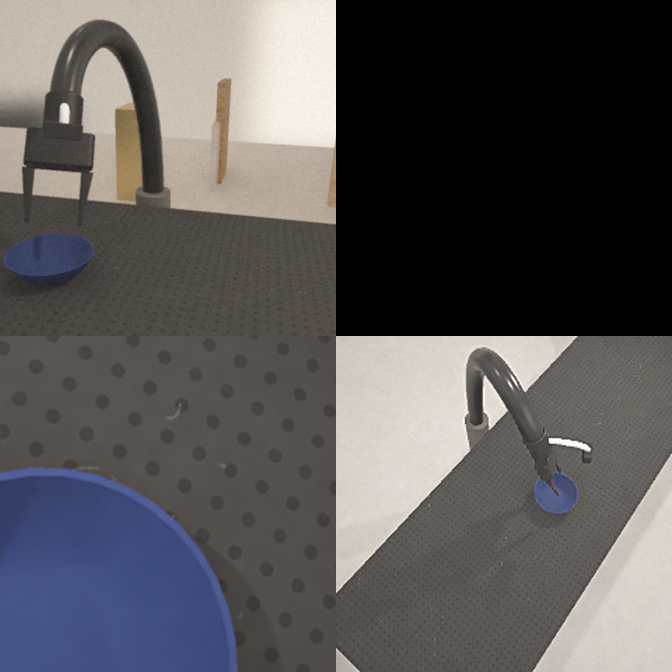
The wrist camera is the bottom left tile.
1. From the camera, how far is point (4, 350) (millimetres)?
Looks like 236 millimetres.
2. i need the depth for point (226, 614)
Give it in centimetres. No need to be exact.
The camera is 22 centimetres from point (226, 614).
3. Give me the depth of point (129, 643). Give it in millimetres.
Somewhere near 238 millimetres.
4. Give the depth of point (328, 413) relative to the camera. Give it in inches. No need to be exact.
Around 12 inches.
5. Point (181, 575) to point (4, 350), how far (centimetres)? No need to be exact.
Somewhere around 13 centimetres.
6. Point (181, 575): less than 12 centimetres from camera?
Nope
